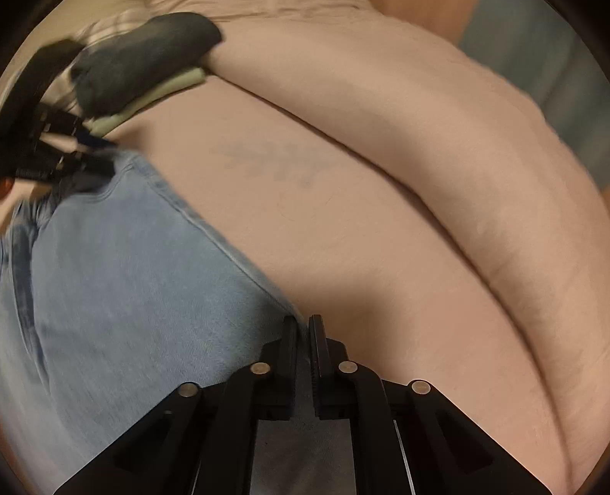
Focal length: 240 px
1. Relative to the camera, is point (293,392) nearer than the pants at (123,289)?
Yes
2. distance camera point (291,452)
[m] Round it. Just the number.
0.08
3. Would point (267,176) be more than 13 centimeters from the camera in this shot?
Yes
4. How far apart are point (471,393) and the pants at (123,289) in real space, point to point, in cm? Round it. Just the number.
22
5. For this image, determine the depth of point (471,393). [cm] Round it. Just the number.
11
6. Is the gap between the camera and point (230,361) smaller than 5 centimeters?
No
